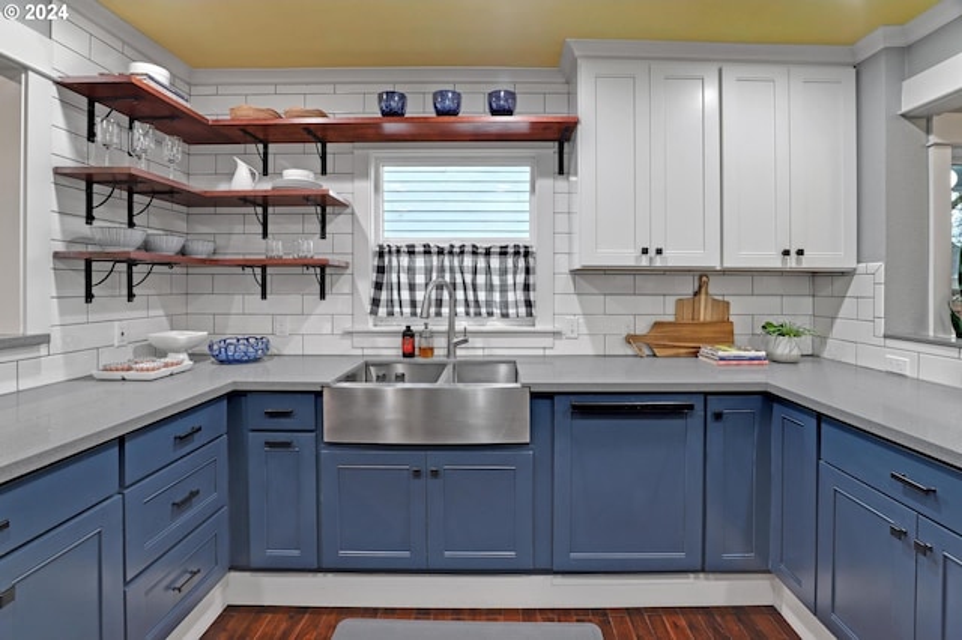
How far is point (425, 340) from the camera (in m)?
3.135
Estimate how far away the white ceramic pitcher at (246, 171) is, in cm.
291.6
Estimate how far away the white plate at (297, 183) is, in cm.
287.5
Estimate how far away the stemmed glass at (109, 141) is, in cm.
233.2
